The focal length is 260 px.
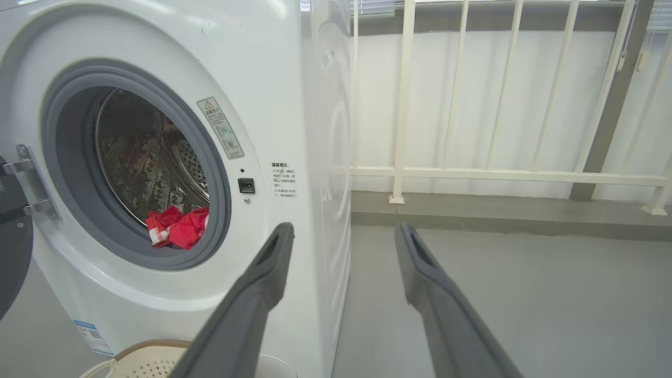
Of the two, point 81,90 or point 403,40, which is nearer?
point 81,90

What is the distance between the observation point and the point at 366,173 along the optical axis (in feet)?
4.219

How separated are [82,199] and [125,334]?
302 mm

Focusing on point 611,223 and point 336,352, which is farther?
point 611,223

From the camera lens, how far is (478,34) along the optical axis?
3.524ft

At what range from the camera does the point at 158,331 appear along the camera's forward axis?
0.510 meters

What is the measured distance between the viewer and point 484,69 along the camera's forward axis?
3.654ft

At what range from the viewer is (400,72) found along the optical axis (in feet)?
3.862

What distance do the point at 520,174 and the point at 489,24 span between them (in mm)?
658

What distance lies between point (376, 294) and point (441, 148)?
2.694ft

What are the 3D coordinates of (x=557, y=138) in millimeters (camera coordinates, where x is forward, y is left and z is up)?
(1193, -1061, 331)

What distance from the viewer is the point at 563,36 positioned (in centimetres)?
100.1

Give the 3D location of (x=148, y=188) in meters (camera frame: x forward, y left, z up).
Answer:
(0.693, 0.509, 0.053)

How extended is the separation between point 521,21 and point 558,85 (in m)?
0.310

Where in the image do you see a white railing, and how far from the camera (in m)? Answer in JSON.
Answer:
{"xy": [472, 172], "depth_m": 1.195}

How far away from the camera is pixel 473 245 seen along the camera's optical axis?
1062 millimetres

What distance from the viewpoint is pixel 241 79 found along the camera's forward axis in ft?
0.952

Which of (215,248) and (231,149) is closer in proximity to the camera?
(231,149)
